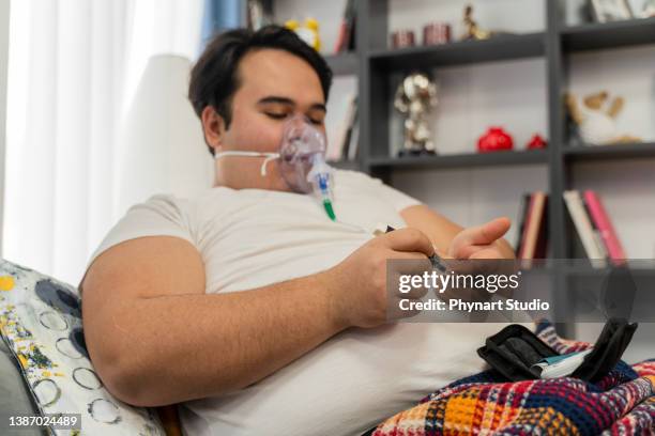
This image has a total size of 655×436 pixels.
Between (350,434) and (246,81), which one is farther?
(246,81)

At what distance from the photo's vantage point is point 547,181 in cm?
271

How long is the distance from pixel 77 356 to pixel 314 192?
59 centimetres

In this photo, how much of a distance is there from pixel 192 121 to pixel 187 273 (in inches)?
41.8

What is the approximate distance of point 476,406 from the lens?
0.81 meters

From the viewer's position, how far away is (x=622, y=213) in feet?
8.52

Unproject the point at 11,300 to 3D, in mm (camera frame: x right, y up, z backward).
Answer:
(-443, -116, -1006)

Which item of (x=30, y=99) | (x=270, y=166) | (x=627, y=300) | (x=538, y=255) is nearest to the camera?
(x=627, y=300)

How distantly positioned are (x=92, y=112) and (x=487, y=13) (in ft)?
5.25

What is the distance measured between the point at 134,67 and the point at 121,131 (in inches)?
9.9

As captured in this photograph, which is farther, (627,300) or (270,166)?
(270,166)

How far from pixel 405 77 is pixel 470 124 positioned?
0.32 meters

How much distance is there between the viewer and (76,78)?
1.93 m

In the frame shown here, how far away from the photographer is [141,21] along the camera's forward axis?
229cm

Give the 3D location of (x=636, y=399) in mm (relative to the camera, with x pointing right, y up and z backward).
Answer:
(351, -206, -816)

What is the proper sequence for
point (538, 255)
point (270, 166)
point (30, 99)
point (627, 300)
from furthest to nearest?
point (538, 255) → point (30, 99) → point (270, 166) → point (627, 300)

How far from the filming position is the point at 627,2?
2479mm

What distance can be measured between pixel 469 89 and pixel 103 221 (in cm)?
153

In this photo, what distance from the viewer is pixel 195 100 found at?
1.67 m

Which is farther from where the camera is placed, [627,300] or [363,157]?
[363,157]

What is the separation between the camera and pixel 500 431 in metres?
0.70

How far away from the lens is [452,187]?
2842mm

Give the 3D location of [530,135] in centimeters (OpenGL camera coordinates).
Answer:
(77, 32, -274)
